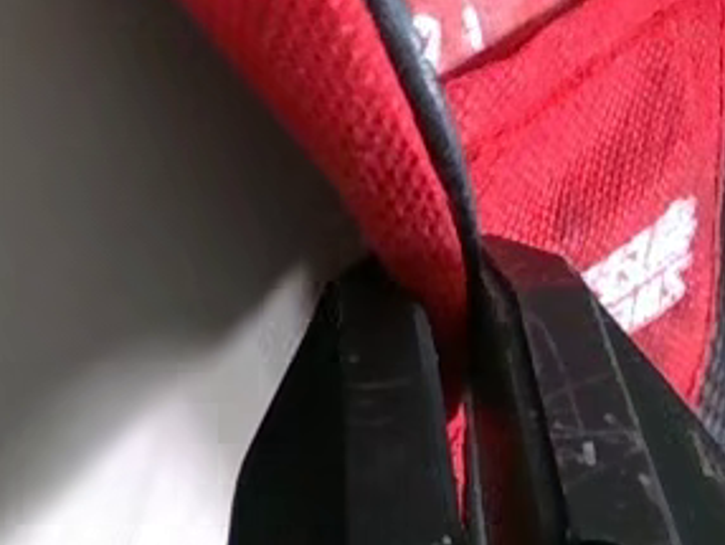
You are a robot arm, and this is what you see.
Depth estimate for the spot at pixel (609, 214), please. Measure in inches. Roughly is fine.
6
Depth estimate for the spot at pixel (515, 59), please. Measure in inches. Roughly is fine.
4
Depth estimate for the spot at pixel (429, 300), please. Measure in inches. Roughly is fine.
3
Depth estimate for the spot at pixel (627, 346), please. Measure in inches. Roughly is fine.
3
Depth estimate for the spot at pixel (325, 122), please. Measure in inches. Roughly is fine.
3
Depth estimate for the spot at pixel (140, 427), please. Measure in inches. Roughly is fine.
4
